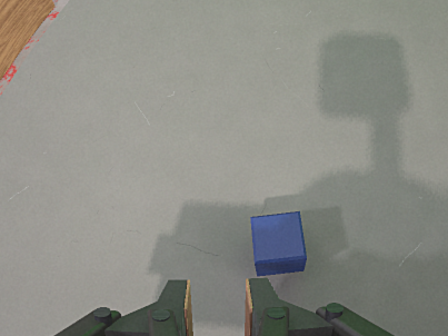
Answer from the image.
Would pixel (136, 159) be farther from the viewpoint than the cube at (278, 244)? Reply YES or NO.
YES
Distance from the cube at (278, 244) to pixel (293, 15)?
About 0.164 meters
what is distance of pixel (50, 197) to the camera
About 0.181 meters
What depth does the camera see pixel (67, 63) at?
About 0.238 meters
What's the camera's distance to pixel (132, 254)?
About 0.159 meters
